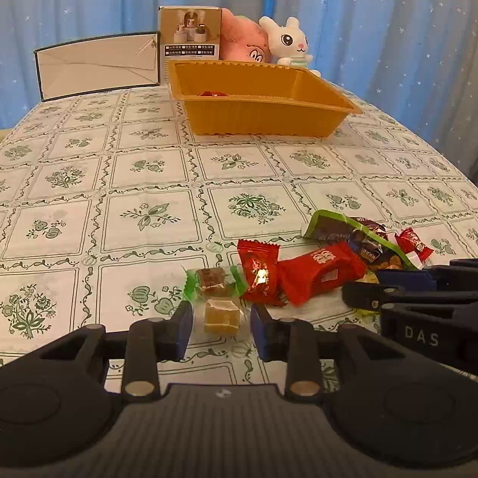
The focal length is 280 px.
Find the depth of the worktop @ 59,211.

about 24.5 centimeters

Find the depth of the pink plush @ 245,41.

about 53.7 centimeters

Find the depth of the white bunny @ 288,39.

about 51.6 centimeters

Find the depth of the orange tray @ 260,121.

about 35.6 centimeters

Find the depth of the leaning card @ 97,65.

about 47.0 centimeters

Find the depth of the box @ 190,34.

about 48.8 centimeters

